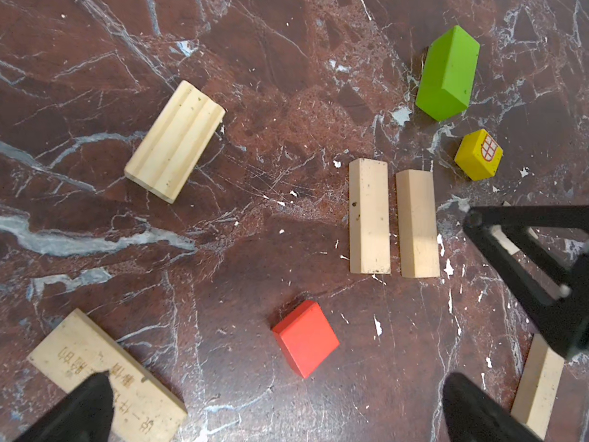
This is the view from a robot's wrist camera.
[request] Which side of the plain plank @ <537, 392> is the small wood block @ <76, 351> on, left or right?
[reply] left
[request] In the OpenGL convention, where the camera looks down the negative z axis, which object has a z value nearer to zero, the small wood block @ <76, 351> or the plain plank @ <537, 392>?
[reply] the small wood block
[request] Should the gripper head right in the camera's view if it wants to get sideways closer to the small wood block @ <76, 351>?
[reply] no
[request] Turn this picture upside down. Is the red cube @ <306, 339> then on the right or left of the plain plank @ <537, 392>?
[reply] right
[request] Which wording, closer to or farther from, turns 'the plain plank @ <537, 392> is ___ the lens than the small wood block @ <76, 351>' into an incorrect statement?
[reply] closer to
